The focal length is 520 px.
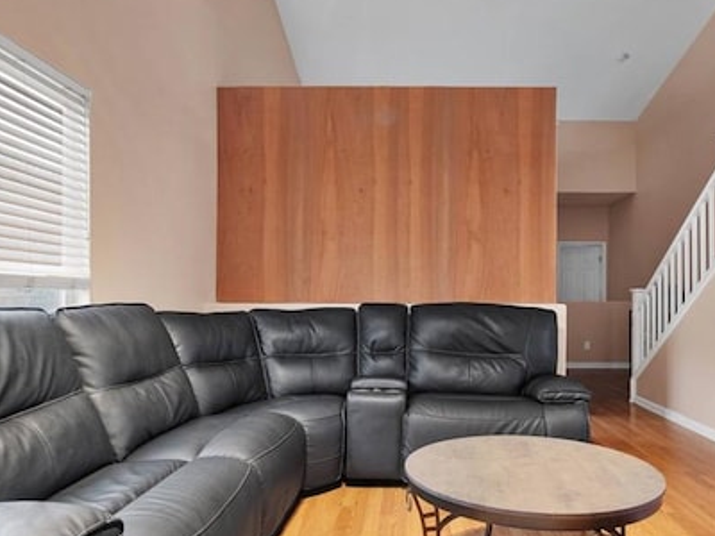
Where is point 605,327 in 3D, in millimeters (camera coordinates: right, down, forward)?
(3730, 912, 7683)

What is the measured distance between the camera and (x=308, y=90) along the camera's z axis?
407 centimetres

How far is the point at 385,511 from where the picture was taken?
2577mm

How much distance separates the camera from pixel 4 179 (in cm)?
218

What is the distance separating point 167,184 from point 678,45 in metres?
6.15

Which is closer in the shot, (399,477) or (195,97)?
(399,477)

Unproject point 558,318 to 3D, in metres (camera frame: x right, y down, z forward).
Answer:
(1.45, 0.37, 3.70)

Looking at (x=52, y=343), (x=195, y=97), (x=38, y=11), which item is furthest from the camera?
(x=195, y=97)

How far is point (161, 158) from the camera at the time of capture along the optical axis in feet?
10.8

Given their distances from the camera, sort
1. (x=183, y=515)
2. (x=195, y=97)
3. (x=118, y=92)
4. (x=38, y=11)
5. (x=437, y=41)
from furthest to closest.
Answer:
1. (x=437, y=41)
2. (x=195, y=97)
3. (x=118, y=92)
4. (x=38, y=11)
5. (x=183, y=515)

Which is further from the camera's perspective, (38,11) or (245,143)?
(245,143)

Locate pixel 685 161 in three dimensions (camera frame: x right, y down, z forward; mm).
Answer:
(4045, -1296, 6364)

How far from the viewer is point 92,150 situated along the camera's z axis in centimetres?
263

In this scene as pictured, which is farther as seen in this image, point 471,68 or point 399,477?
point 471,68

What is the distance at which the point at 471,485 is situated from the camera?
5.37 feet

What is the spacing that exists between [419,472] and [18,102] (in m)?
2.15

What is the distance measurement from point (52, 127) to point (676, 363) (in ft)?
15.7

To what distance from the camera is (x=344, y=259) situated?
3999mm

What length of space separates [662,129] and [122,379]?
727cm

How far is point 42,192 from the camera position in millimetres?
2373

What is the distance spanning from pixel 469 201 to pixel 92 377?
277 cm

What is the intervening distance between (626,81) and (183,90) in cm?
588

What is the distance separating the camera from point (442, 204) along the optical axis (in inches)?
155
